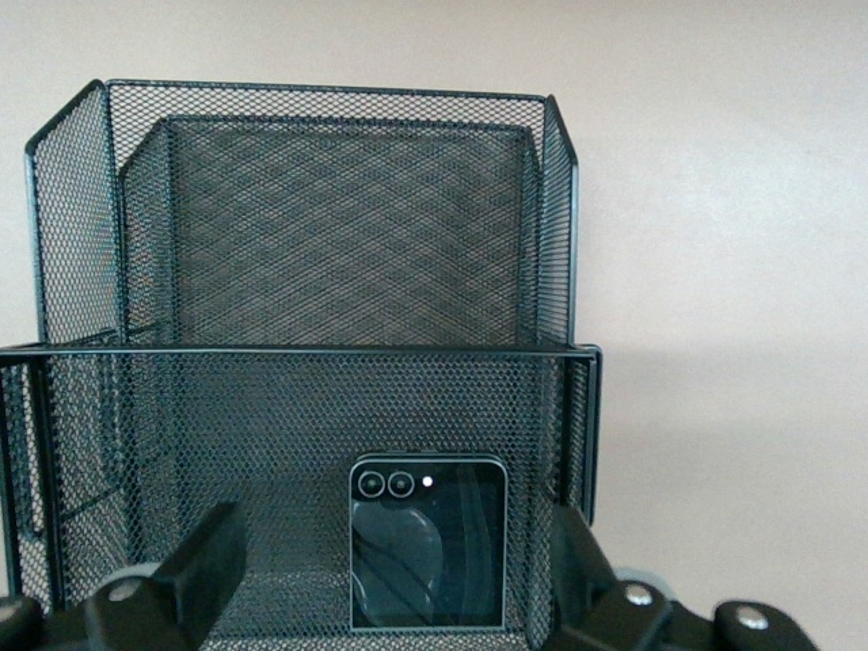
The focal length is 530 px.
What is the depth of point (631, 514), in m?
0.391
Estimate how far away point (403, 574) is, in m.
0.240
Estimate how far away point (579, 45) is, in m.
0.357
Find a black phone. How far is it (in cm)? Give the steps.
Position in the image: (426, 509)
Edges: (350, 542), (504, 540)
Size in the image = √((504 − 350)² + (542 − 540)²) = 154 px
Real size ≈ 7.1 cm
Distance from the camera = focal length × real size ÷ size in the image = 530 × 7.1 ÷ 154 = 24.4 cm
